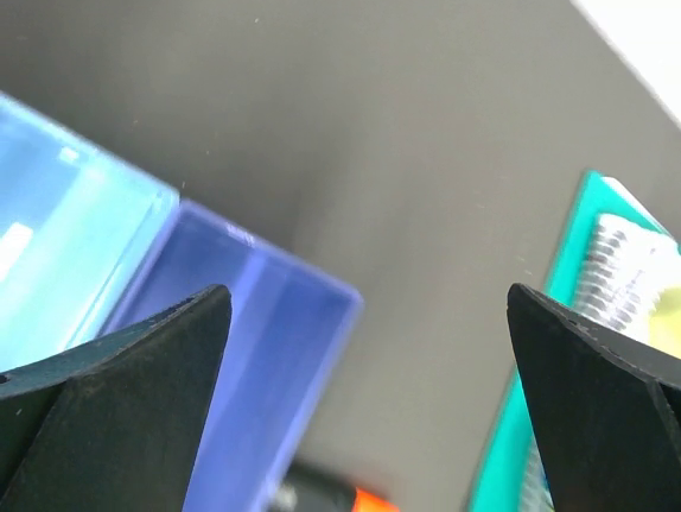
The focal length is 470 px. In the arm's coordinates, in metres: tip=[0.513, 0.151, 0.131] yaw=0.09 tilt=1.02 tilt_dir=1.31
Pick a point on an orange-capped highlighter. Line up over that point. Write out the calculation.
Orange-capped highlighter: pixel (306, 488)
Where the gripper would land: (276, 279)
Offset right in the image ≈ 0.016 m
Offset up in the image ≈ -0.104 m
Image right, in the arm's axes = (cos(yaw), sin(yaw)) = (cos(0.09), sin(0.09)) = (0.996, 0.090)
Image up, in the arm's axes = (-sin(yaw), cos(yaw)) = (-0.090, 0.996)
Move = offset right * image right + offset up * image up = 0.016 * (0.996, 0.090) + (-0.104) * (-0.090, 0.996) = (0.025, -0.102) m
New position = tip + move = (0.513, 0.151) + (0.025, -0.102) = (0.538, 0.049) m
Length of the move = sqrt(0.025^2 + (-0.102)^2) = 0.105 m
Lined up already (within 0.02 m)? 0.105 >= 0.02, so no
